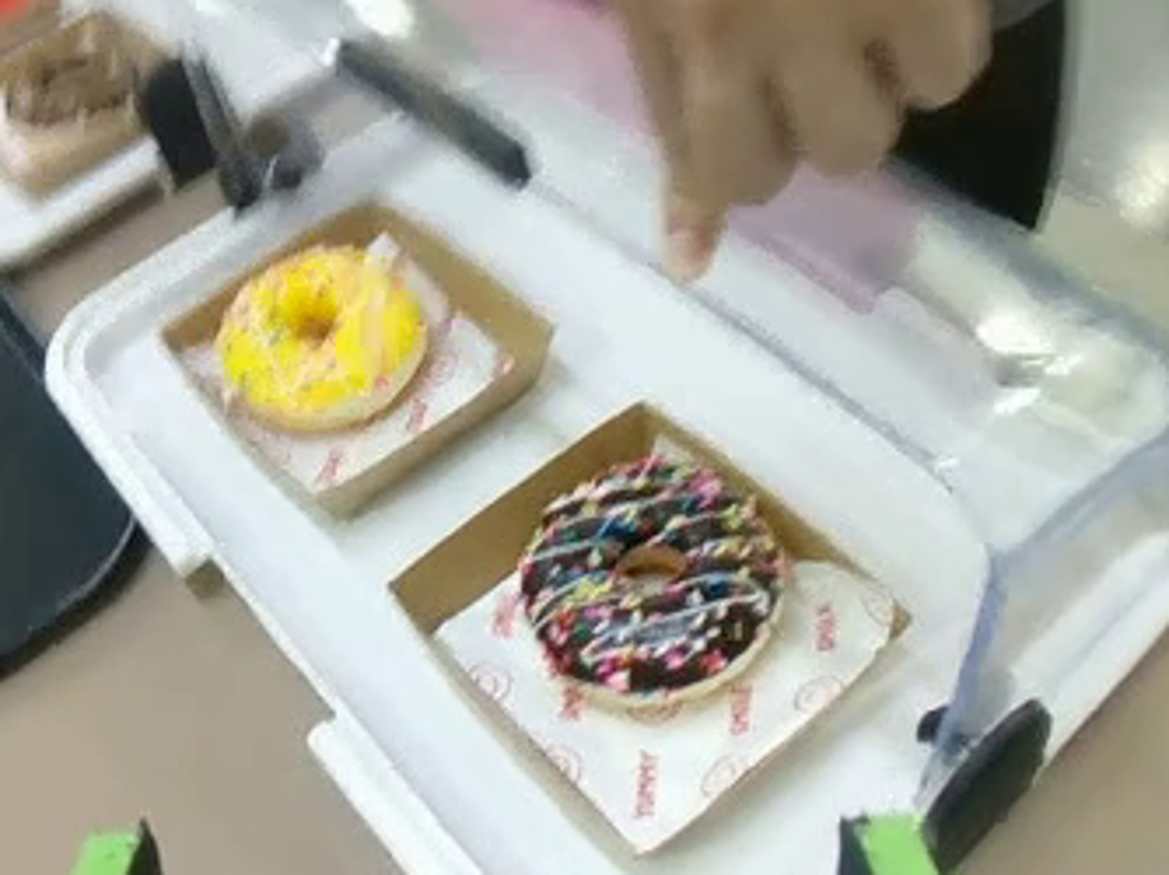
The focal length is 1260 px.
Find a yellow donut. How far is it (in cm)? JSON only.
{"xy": [320, 344], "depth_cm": 54.3}
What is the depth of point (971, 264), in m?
0.316
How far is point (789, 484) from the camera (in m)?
0.484
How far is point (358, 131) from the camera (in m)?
0.646
